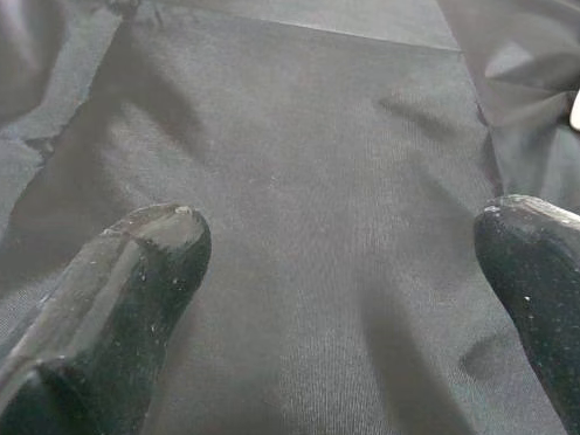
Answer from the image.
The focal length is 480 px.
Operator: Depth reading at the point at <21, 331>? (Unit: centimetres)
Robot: It's 6.3 centimetres away.
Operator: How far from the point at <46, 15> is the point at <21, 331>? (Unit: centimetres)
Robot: Somewhere around 26.2 centimetres.
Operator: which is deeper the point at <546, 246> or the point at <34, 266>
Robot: That would be the point at <34, 266>.
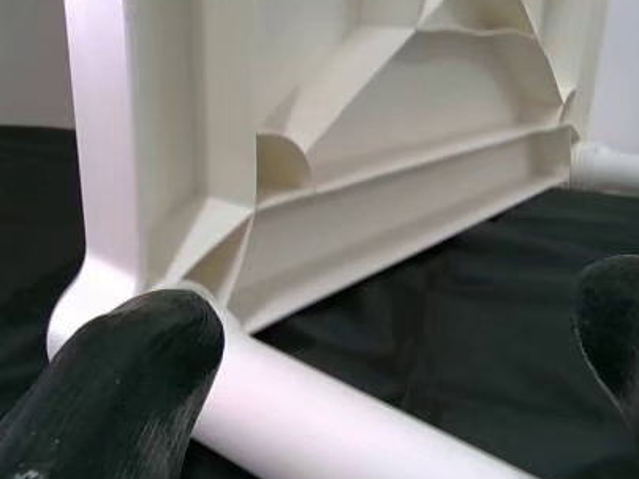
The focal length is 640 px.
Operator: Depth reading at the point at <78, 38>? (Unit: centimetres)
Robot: It's 22.0 centimetres away.
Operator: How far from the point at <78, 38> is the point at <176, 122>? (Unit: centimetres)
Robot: Somewhere around 4.2 centimetres.
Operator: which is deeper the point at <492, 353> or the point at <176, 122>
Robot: That would be the point at <492, 353>.
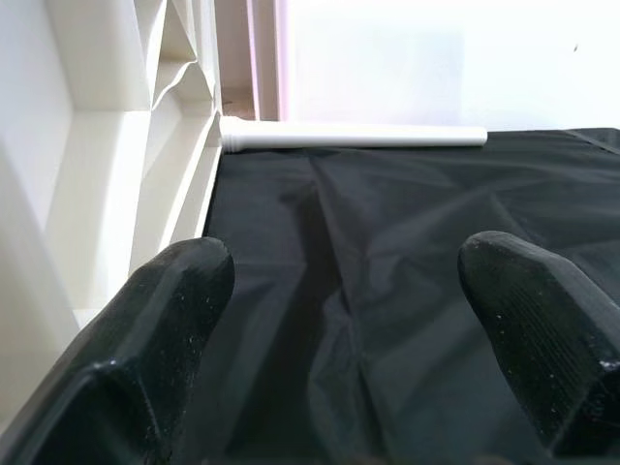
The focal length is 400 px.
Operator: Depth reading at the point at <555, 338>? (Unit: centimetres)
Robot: It's 6.5 centimetres away.
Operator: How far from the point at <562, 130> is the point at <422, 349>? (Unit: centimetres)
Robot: Somewhere around 64.5 centimetres.
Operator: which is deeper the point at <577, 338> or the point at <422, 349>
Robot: That would be the point at <422, 349>.
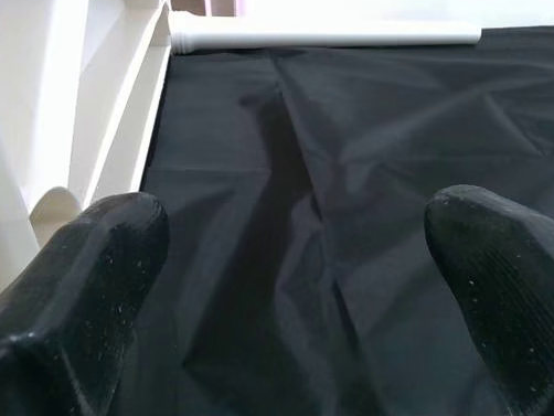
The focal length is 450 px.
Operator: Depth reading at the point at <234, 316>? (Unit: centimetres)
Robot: It's 22.6 centimetres away.
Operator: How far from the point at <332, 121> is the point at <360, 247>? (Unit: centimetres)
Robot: Somewhere around 16.5 centimetres.
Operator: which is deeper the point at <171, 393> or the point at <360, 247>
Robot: That would be the point at <360, 247>.
